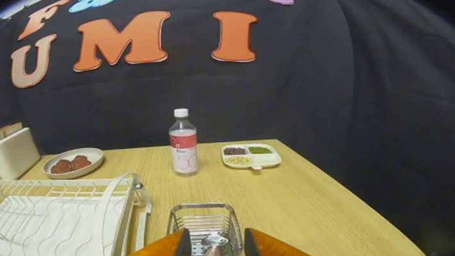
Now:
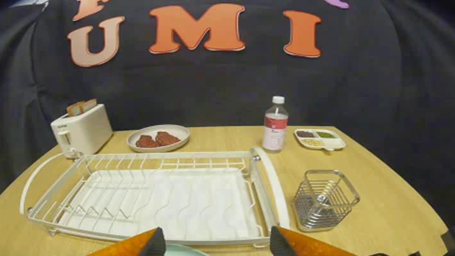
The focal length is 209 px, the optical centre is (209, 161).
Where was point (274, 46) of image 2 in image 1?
[201, 53]
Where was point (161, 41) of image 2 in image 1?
[84, 58]
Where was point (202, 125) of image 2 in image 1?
[125, 146]
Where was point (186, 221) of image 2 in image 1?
[61, 252]
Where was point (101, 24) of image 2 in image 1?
[37, 43]
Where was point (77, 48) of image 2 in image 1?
[16, 69]
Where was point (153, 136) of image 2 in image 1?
[70, 161]
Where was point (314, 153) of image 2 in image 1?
[240, 173]
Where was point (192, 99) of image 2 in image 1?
[114, 117]
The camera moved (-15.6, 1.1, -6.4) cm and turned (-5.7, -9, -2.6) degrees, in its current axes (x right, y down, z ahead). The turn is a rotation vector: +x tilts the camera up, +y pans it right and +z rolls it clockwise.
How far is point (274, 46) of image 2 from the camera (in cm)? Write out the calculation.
Same point in image 1: (201, 53)
Lens distortion: too large to triangulate
Depth ≈ 63.2 cm
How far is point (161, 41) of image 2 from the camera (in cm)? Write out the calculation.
Same point in image 1: (84, 58)
Lens distortion: too large to triangulate
Depth ≈ 64.0 cm
